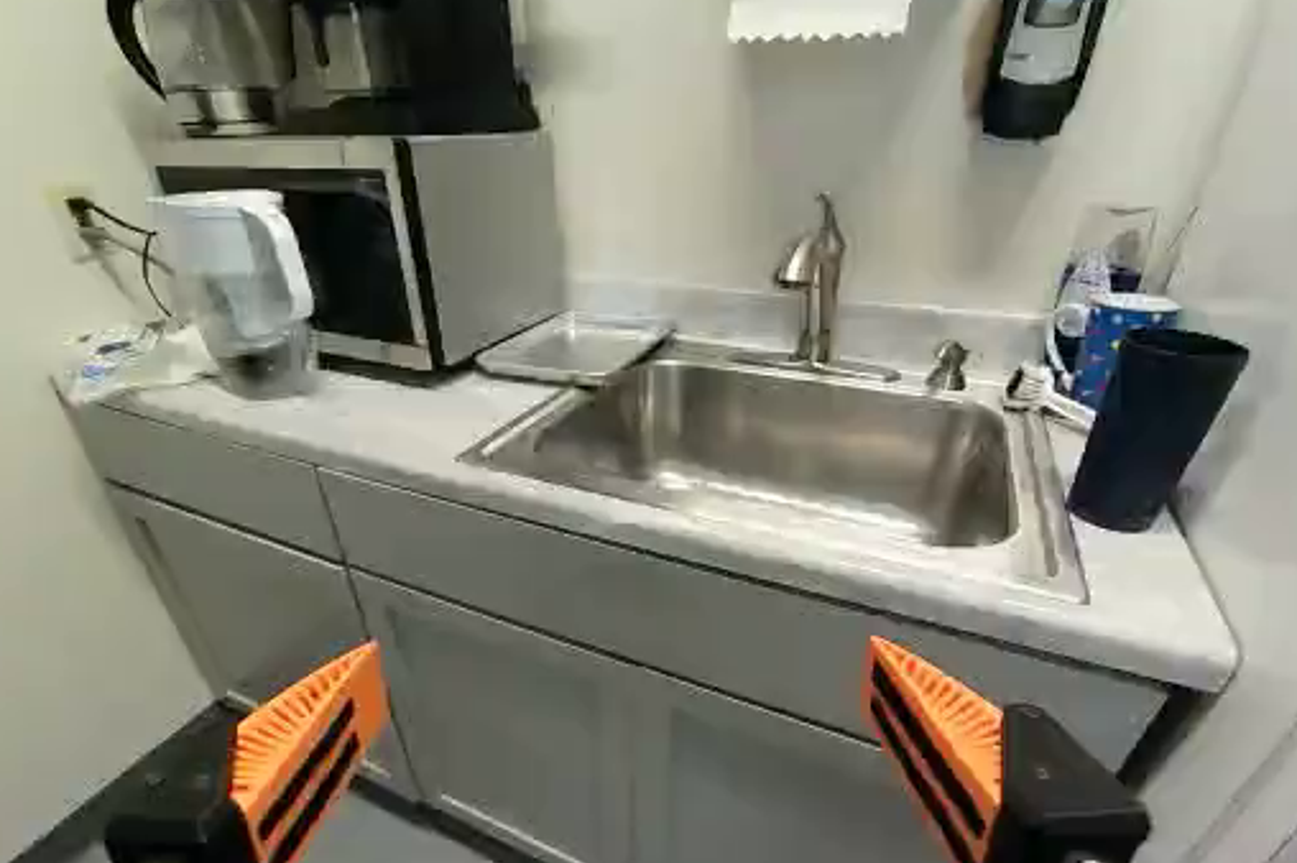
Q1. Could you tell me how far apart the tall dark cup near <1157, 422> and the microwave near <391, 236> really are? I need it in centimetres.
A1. 82.4 centimetres

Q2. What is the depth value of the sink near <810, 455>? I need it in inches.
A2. 36.3 inches

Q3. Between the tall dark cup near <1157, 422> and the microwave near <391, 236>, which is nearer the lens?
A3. the tall dark cup

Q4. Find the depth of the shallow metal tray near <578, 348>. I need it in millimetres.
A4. 954 millimetres

